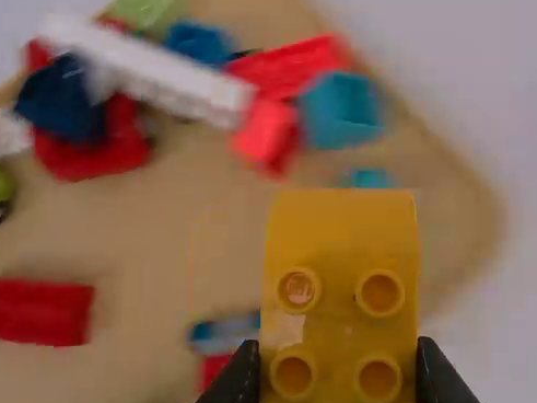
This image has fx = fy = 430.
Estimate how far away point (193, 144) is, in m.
0.254
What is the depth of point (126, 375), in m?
0.229
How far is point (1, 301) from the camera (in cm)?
22.1
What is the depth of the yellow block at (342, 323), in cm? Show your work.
Actual size ≈ 3.2 cm
Endpoints: (261, 321), (418, 326)
Size in the image = √((418 − 261)² + (326 − 321)²) = 157 px
Distance from the camera = focal length × actual size / size in the image = 430 × 3.2 / 157 = 8.8 cm
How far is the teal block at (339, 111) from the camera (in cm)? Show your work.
Actual size ≈ 4.0 cm
Endpoints: (331, 73), (347, 146)
Size in the image = √((347 − 331)² + (146 − 73)²) = 75 px
Distance from the camera = focal length × actual size / size in the image = 430 × 4.0 / 75 = 22.9 cm
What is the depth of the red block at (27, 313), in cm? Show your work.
Actual size ≈ 3.2 cm
Endpoints: (25, 342), (31, 280)
Size in the image = √((31 − 25)² + (342 − 280)²) = 62 px
Distance from the camera = focal length × actual size / size in the image = 430 × 3.2 / 62 = 22.2 cm
